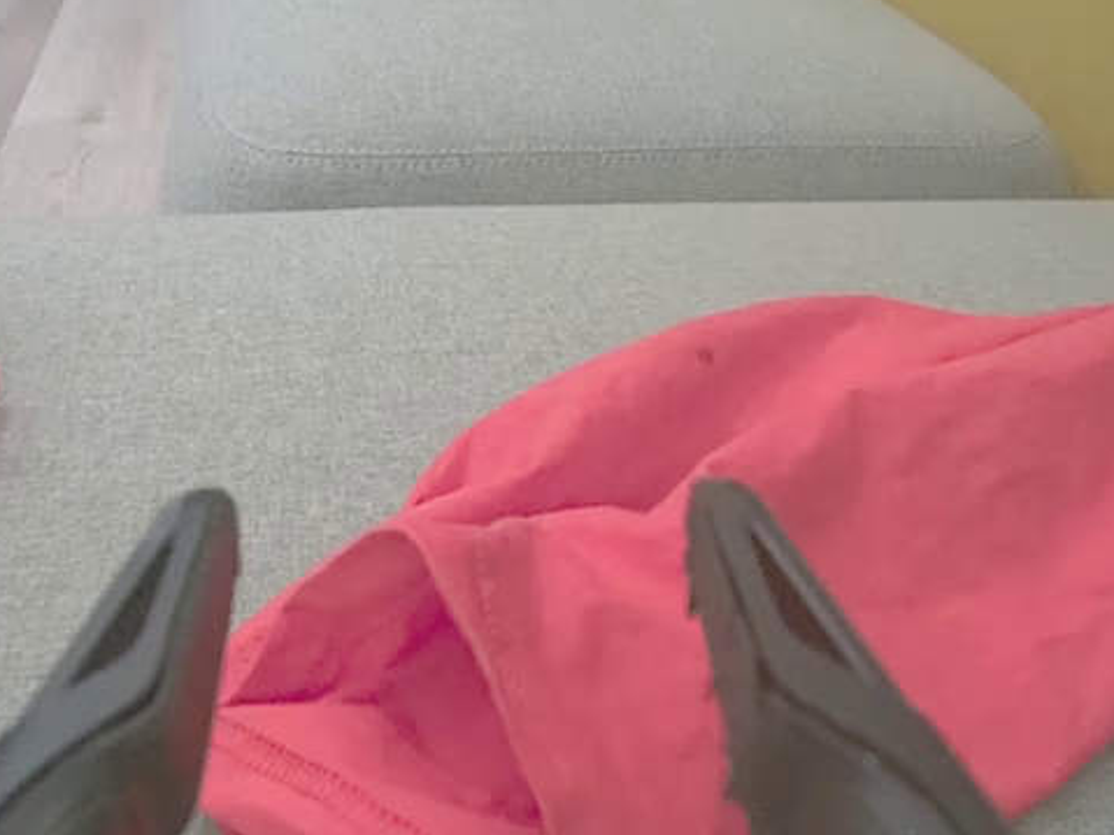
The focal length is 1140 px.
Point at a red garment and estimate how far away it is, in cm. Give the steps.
Location: (943, 515)
Endpoints: (763, 304), (1061, 782)
Span in the image = sqrt((1061 - 763)**2 + (782 - 304)**2) = 563 px
Actual span ~ 14.4 cm
Distance = focal length * actual span / span in the image = 1140 * 14.4 / 563 = 29.2 cm
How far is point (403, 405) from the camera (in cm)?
33.9
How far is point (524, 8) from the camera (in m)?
0.751
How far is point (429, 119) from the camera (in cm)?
64.5
